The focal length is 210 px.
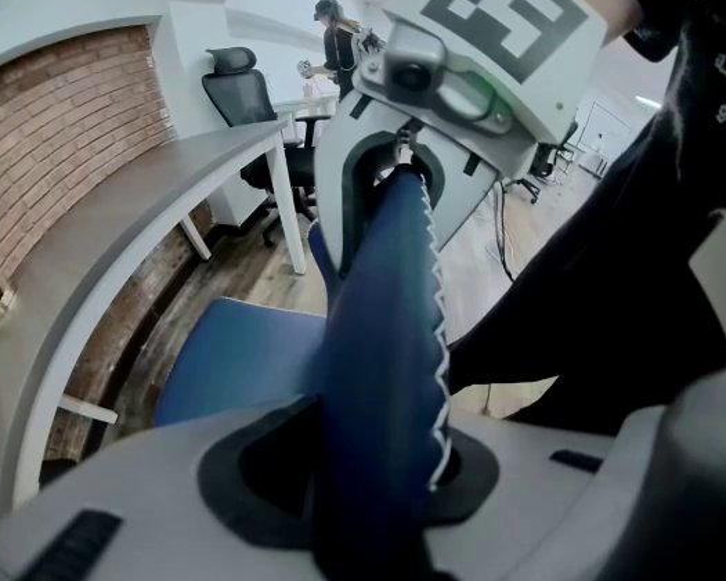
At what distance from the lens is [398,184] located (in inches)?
4.45

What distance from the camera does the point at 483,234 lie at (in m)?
1.414

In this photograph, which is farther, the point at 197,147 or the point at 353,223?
the point at 197,147

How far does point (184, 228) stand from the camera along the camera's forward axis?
0.927 metres

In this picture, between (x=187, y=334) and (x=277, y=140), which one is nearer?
(x=277, y=140)

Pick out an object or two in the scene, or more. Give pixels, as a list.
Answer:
- blue backrest (386,288)

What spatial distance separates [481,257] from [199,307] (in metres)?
1.705

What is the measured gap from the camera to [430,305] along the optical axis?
7.7 centimetres

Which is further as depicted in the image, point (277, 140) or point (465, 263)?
point (465, 263)

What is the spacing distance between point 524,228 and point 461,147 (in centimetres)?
199.2

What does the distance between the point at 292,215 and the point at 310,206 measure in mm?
700

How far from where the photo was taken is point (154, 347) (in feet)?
2.465

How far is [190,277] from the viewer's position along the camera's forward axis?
103.8cm

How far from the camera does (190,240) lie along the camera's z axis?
99.8cm

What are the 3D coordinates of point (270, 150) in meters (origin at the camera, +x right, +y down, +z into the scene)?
(-0.302, -0.477, 0.583)

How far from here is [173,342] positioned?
2.593 feet

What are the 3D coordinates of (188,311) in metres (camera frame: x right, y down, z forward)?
(-0.937, 0.114, 0.902)

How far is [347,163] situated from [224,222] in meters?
1.473
